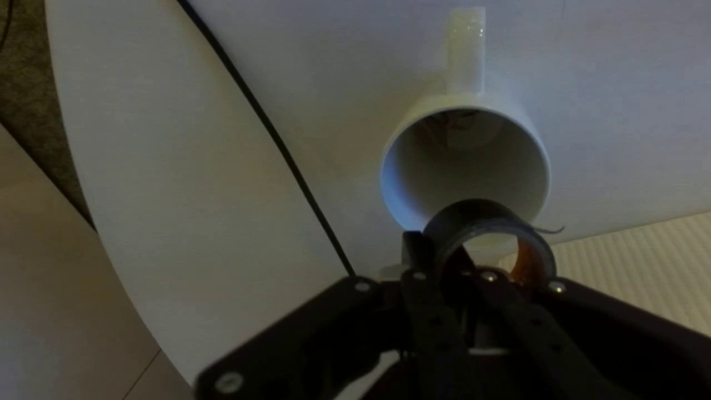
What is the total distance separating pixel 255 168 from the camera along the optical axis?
14.39 inches

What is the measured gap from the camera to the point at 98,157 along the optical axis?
40.8cm

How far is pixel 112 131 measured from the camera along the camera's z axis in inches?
15.14

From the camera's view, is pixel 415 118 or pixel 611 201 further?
pixel 611 201

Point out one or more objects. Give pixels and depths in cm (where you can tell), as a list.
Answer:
- tape roll (471, 217): 15.3 cm
- white cup (533, 150)

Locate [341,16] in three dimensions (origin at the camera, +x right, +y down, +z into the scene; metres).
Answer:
(-0.011, -0.125, 0.274)

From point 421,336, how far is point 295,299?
0.38 metres

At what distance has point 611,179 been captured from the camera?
28.7cm

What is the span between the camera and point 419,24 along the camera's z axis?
0.26 meters

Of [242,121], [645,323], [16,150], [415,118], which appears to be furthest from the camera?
[16,150]

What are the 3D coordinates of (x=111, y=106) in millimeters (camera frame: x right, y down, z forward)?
(-222, -86, 369)

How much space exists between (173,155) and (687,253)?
0.41 m

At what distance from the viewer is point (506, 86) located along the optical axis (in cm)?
27.1

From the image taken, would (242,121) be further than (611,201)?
Yes

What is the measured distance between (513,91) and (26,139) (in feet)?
5.68

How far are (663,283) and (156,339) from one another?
592mm

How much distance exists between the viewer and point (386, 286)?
5.17 inches

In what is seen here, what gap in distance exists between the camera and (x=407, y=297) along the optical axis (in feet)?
0.37
